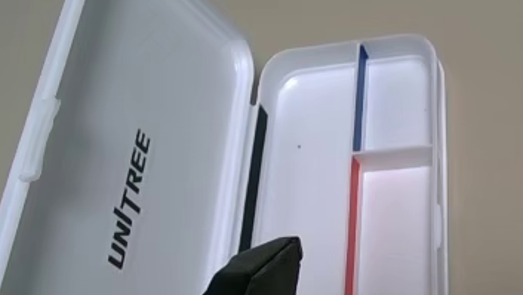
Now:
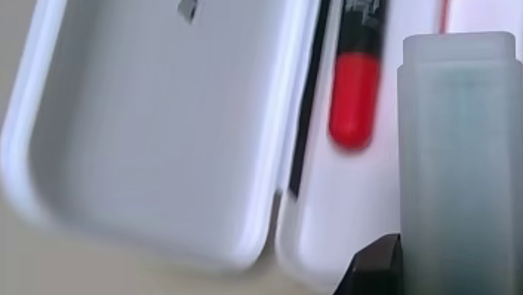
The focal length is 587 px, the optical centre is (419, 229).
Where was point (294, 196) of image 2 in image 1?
out of view
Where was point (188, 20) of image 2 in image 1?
[118, 268]
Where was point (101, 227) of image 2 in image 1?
out of view
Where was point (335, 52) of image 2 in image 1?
hidden
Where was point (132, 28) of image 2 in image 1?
out of view
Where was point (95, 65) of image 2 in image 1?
out of view
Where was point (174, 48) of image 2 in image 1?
out of view
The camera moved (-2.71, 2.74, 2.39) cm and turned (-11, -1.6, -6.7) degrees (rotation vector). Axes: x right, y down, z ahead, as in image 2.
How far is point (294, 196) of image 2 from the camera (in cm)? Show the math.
In image 1: out of view, so can't triangulate
Depth ≈ 20.8 cm
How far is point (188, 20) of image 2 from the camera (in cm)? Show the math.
In image 1: (118, 268)
Lens distortion: small
Without the rotation = (118, 268) rotated by (11, 1.6, 6.7) degrees = (139, 121)
Shift in y = 121 - 20 = 101 px
Pixels from centre = 121 - 229 = -108 px
Depth = (focal length × move down - pixels from centre × move ahead) / shift = (587 × 2.74 - (-108) × 2.39) / 101 = (1608.38 - (-258.12)) / 101 = 1866.5 / 101 = 18.5 cm
